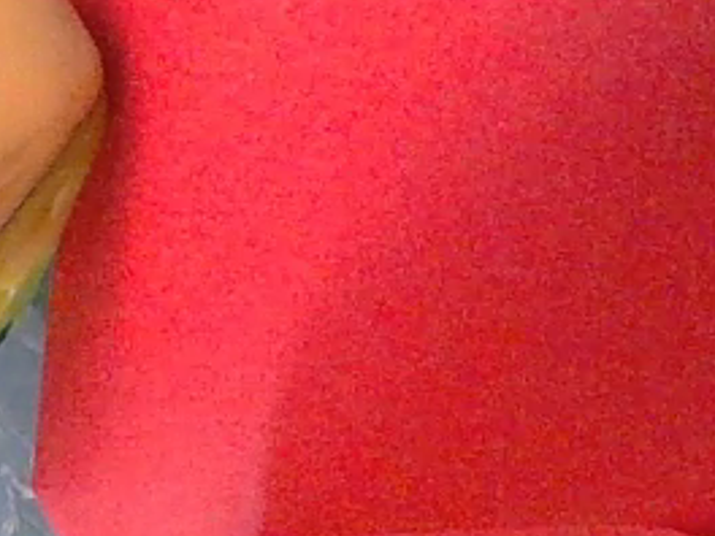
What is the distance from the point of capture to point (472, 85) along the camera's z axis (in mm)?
65

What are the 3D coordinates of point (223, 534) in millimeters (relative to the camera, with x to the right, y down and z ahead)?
(-12, 25, 97)

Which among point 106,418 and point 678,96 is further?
point 106,418

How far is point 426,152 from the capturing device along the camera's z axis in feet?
0.227

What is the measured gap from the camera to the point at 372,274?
75mm

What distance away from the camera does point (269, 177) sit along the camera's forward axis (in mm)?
81

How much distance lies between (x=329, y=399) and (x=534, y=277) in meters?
0.022

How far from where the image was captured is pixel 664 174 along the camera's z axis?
0.058m

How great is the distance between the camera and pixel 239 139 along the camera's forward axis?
0.270 feet

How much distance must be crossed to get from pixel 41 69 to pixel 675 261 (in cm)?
5.2

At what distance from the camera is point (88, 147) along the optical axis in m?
0.098

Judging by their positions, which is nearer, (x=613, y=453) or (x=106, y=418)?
(x=613, y=453)

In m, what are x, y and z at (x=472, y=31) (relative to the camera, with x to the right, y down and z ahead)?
(0.007, -0.014, 0.064)

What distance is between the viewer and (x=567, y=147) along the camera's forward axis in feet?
0.203

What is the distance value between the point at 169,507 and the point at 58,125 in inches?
1.60

